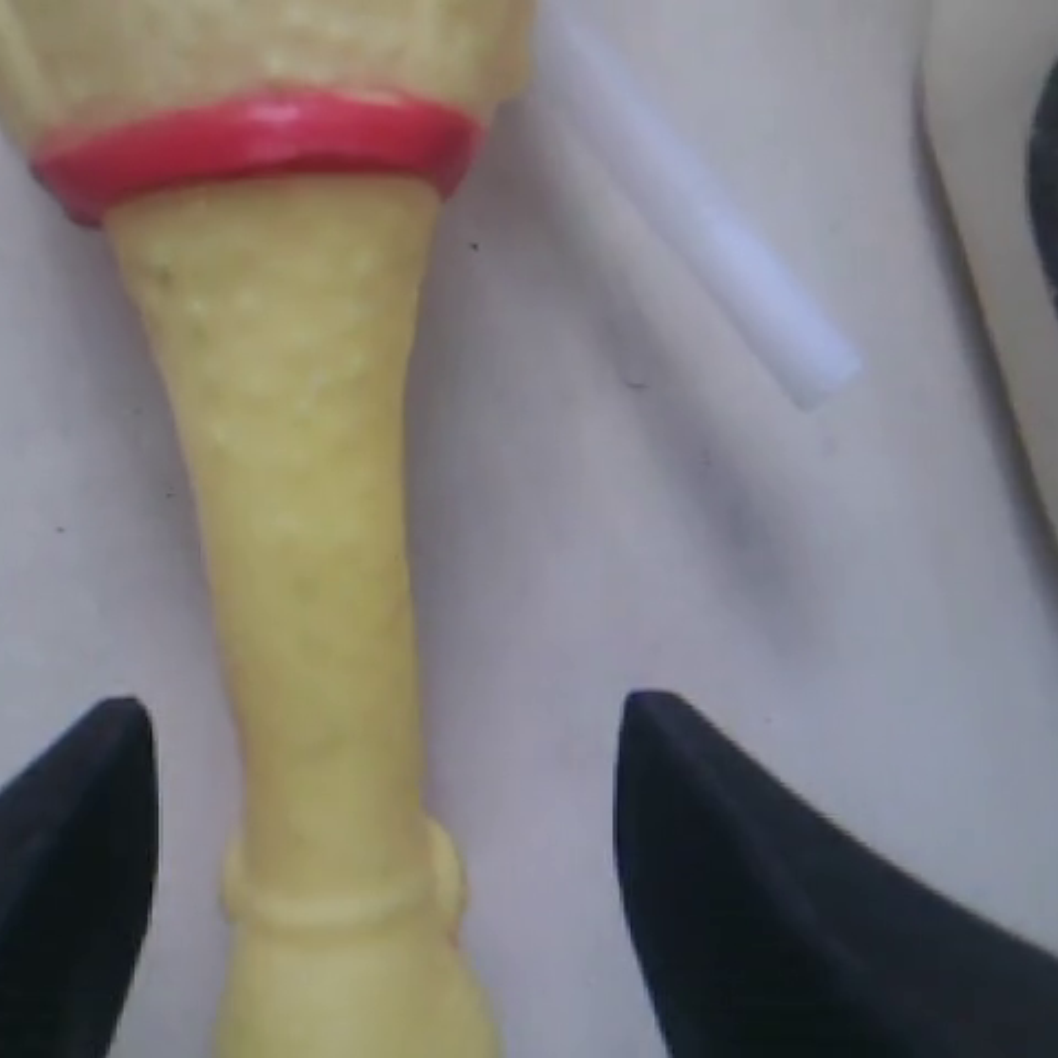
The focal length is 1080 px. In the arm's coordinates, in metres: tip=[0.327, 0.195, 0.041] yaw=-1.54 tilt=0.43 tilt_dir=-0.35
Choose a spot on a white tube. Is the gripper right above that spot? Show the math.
White tube: pixel (585, 82)
Going straight down, the gripper lands at: (377, 762)
Error right in the image: about 0.045 m
Error up in the image: about 0.106 m
Image right, in the arm's axes = (cos(yaw), sin(yaw)) = (cos(-1.54), sin(-1.54)) = (0.031, -1.000)
Image up, in the arm's axes = (-sin(yaw), cos(yaw)) = (1.000, 0.031)
Move = error right * image right + error up * image up = 0.045 * (0.031, -1.000) + 0.106 * (1.000, 0.031) = (0.107, -0.042) m
Goal = tip + move = (0.327, 0.195) + (0.107, -0.042) = (0.434, 0.153) m
Distance to move = sqrt(0.107^2 + (-0.042)^2) = 0.115 m
Lined up (within 0.02 m)? 0.115 >= 0.02, so no
